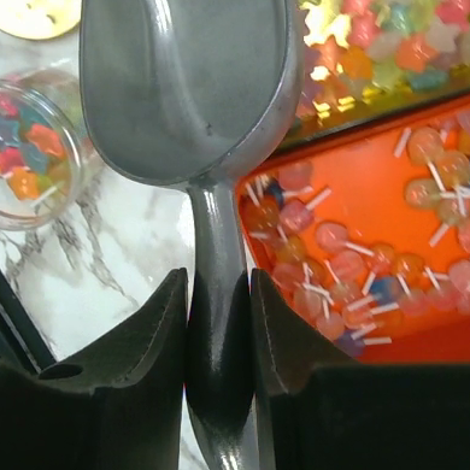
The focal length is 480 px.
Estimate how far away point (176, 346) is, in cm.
8.7
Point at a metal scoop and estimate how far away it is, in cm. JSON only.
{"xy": [191, 48], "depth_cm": 16.5}
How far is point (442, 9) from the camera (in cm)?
25.5
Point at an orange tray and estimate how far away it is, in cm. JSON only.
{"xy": [356, 165], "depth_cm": 30.8}
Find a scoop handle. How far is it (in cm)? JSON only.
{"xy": [217, 301], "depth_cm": 11.2}
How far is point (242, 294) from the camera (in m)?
0.116
